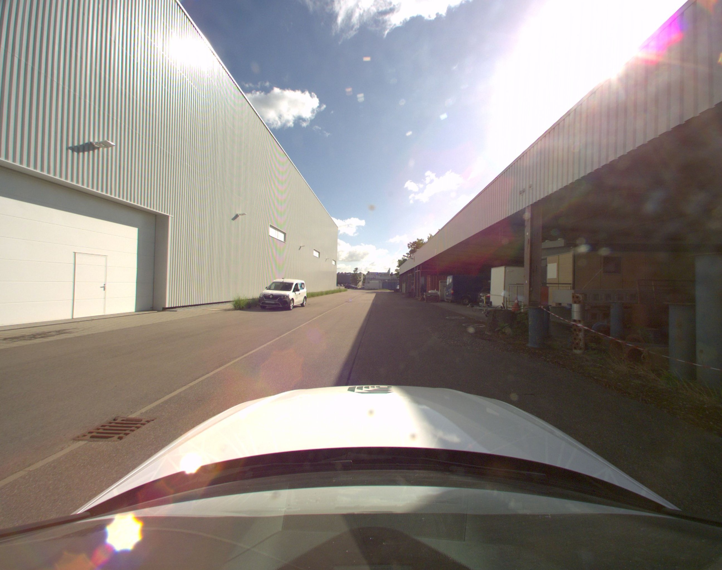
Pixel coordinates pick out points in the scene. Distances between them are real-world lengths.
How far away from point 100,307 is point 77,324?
83.2 inches

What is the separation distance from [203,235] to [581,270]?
17414 millimetres

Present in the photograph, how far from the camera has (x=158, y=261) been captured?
1255 cm

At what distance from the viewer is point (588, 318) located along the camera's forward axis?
23.3 feet

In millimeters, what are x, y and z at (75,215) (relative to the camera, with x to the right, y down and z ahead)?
(-10010, -2297, 9302)

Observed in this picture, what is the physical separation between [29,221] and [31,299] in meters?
2.29

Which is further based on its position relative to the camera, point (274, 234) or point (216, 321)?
point (274, 234)

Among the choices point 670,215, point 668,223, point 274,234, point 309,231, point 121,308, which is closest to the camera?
point 121,308

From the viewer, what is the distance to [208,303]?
15672 millimetres

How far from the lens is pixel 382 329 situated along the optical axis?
924 cm

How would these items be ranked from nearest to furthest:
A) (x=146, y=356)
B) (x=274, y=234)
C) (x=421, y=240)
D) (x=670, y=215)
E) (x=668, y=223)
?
1. (x=146, y=356)
2. (x=670, y=215)
3. (x=668, y=223)
4. (x=274, y=234)
5. (x=421, y=240)

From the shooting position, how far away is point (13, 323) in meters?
7.81

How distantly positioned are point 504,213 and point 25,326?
50.3ft

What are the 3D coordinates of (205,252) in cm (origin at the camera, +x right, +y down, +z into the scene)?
(-905, -175, 1525)

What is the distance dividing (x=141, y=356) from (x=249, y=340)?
245 centimetres

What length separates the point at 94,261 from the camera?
9940 millimetres

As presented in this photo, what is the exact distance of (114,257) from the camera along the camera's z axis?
35.2 feet

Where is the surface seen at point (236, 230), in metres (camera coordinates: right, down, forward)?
(-8.84, -3.57, 18.37)

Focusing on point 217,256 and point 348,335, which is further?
point 217,256

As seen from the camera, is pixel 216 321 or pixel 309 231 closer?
pixel 216 321

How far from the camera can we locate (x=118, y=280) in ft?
35.7

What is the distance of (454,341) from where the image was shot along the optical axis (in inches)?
284

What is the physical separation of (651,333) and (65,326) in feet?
49.6
